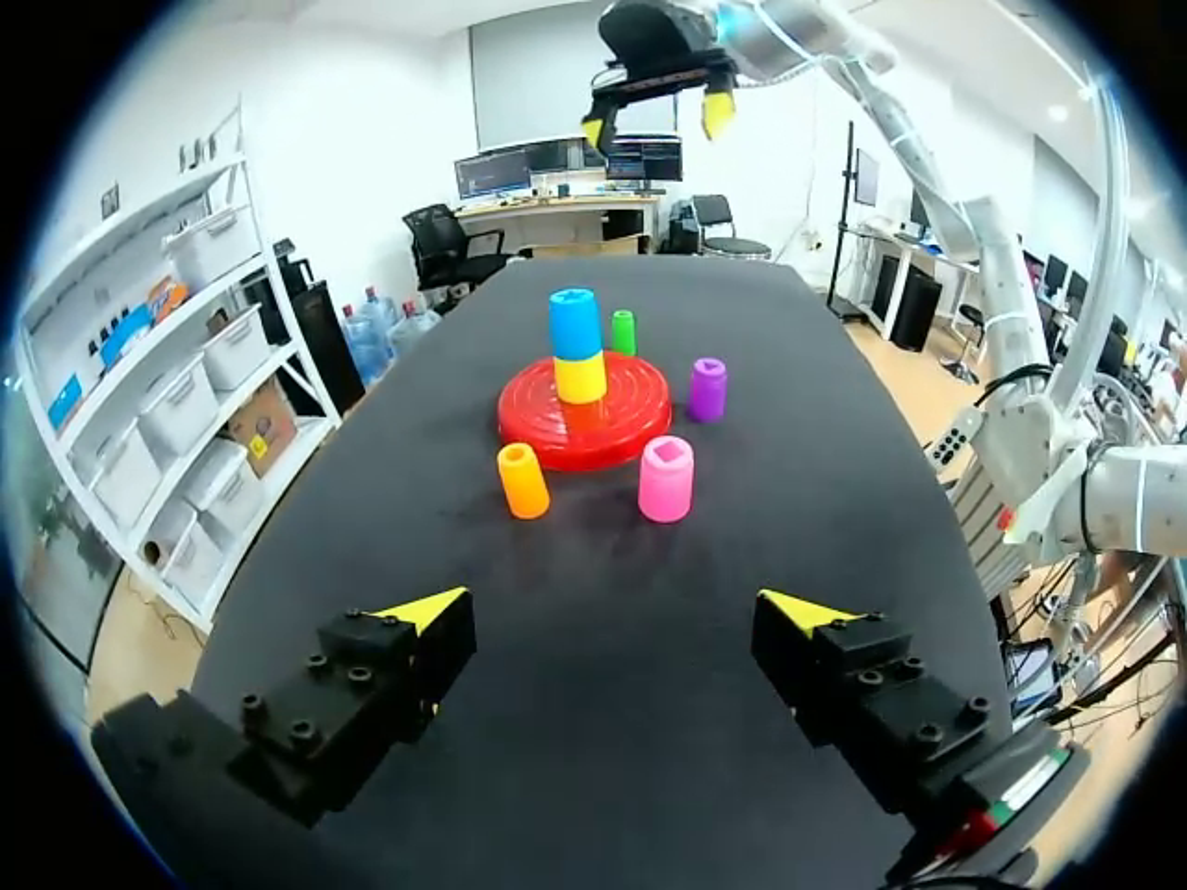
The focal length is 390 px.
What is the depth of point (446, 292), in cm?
269.7
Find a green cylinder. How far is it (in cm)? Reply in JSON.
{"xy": [624, 319], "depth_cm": 43.7}
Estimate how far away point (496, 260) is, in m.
2.29
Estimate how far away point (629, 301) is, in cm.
60.8
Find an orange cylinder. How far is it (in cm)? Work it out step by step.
Pixel: (525, 490)
Edges: (511, 443), (534, 518)
Size in pixels = sqrt((534 - 511)^2 + (518 - 443)^2) = 78 px
Physical size: about 5.9 cm
Depth = focal length * physical size / size in pixels = 390 * 5.9 / 78 = 29.5 cm
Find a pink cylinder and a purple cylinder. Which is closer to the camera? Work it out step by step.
Pink cylinder: pixel (664, 468), depth: about 25.8 cm
Purple cylinder: pixel (707, 394), depth: about 35.4 cm
Depths: 25.8 < 35.4
Closer to the camera: pink cylinder
